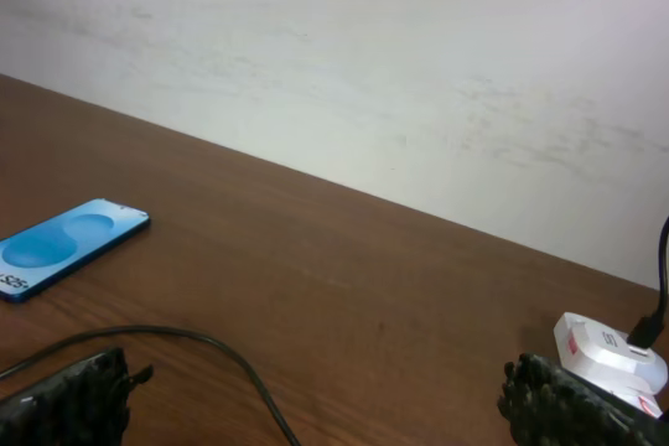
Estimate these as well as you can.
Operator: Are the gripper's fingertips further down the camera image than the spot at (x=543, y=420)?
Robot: No.
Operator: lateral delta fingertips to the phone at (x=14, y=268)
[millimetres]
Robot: Left 257mm.
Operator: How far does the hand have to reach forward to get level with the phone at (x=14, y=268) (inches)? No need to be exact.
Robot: 8in.
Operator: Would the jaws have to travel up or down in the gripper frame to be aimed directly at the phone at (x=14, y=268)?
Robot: Down.
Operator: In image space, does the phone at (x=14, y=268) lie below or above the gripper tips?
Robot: Above.
